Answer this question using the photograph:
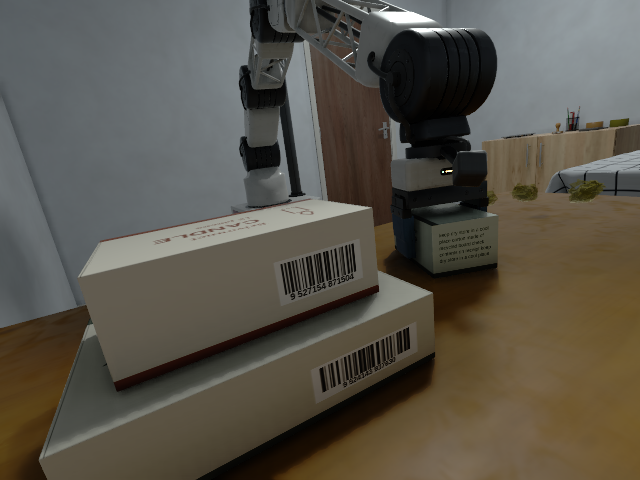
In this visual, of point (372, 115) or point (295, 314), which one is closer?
point (295, 314)

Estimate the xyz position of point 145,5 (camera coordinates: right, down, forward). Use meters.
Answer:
(-1.120, -1.505, 2.074)

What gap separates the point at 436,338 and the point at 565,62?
10.488ft

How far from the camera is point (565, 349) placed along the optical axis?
8.61 inches

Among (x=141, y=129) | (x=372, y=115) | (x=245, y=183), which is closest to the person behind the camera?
(x=245, y=183)

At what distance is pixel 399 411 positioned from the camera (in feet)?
0.610

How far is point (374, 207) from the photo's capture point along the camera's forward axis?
10.626 ft

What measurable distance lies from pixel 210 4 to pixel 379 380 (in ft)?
9.151

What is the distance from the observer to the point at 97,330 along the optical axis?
14.7 centimetres

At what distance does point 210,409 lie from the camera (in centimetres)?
15.3

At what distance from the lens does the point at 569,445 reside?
154mm

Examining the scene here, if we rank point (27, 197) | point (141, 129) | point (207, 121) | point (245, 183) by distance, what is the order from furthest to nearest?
point (207, 121) → point (141, 129) → point (27, 197) → point (245, 183)

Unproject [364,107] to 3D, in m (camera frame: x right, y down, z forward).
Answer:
(0.410, -1.221, 2.980)

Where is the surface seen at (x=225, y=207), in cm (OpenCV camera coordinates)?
(-74.2, -25.5, 253.9)

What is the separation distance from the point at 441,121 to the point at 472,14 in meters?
3.547

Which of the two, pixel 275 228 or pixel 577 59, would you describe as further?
pixel 577 59

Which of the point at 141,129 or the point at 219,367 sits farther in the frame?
the point at 141,129

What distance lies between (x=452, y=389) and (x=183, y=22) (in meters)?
2.725

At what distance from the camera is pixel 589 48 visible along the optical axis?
7.651 feet

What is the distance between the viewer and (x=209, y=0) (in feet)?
7.345

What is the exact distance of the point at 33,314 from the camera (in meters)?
1.499

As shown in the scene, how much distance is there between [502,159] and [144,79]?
2715mm

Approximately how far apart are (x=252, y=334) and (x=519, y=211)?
57.0 centimetres
